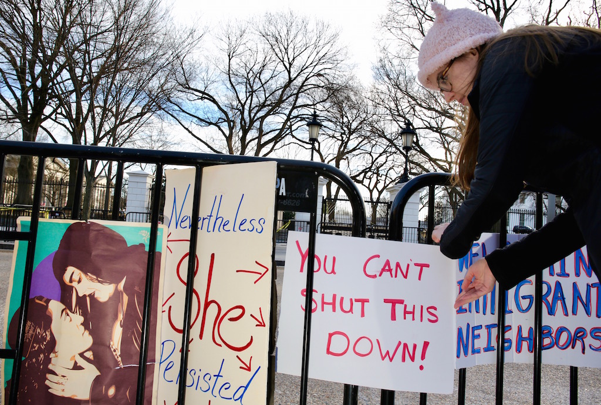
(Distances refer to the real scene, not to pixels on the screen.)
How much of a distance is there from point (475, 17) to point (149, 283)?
5.40 feet

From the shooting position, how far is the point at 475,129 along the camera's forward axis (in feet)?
4.88

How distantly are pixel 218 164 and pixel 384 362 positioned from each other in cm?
118

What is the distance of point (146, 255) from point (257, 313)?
22.4 inches

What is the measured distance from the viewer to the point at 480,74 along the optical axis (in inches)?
49.9

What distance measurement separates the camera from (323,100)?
91.3ft

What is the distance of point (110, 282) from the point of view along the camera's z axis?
1.78 m

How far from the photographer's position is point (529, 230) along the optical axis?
17.3m

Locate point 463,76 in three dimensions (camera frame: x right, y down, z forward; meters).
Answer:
(0.57, -0.44, 1.41)

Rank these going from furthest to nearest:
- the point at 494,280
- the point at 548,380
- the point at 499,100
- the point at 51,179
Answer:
the point at 51,179 > the point at 548,380 > the point at 494,280 > the point at 499,100

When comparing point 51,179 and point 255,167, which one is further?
point 51,179

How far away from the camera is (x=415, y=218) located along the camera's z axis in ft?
68.3

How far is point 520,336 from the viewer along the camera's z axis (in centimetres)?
204

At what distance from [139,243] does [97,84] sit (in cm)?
1851

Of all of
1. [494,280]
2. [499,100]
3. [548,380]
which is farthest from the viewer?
[548,380]

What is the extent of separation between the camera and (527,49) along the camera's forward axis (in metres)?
1.15

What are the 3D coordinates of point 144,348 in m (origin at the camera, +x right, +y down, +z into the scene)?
(-0.68, 0.63, 1.74)

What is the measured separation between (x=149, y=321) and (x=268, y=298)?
543 millimetres

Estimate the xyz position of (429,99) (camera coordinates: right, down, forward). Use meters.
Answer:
(6.78, -5.41, 21.06)

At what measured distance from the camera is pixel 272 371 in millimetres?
1711

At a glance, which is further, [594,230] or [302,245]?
[302,245]

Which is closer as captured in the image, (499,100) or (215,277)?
(499,100)

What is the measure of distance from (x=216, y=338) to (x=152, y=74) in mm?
19605
